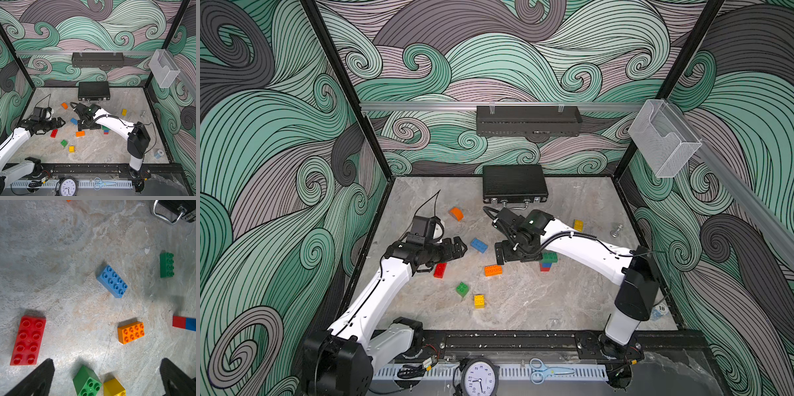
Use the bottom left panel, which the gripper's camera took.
Query: Right or left: which way to slide the gripper toward the red brick at (27, 340)? Reply in plain English.
Result: The red brick at (27, 340) lies to the gripper's left.
Query: Approach-axis distance from fingertips to the red brick at (27, 340), please. In millimeters, please. Reply in plain English.
Result: The gripper's remaining advance to be level with the red brick at (27, 340) is 55 millimeters.
